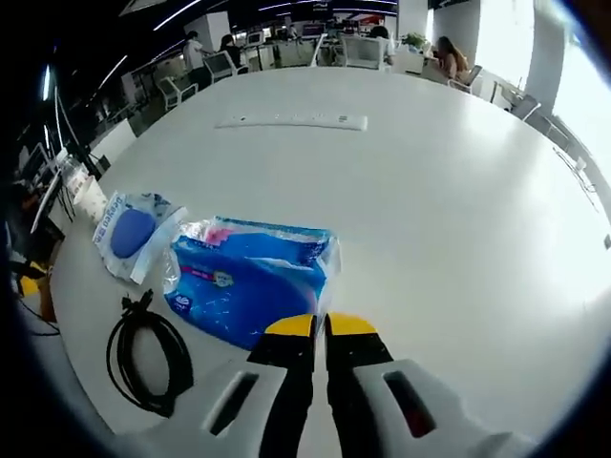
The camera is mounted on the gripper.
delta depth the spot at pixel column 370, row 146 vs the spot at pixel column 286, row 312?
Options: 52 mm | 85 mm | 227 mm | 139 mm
139 mm

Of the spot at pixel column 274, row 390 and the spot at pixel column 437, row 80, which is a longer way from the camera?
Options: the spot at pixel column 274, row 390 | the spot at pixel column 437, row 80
the spot at pixel column 437, row 80

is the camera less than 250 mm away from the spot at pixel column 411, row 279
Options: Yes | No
Yes

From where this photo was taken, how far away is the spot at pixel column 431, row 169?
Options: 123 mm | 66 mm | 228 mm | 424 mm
228 mm

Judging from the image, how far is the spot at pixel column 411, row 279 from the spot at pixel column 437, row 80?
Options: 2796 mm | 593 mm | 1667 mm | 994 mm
2796 mm

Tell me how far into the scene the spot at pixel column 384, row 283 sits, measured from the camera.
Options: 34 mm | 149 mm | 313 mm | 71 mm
149 mm

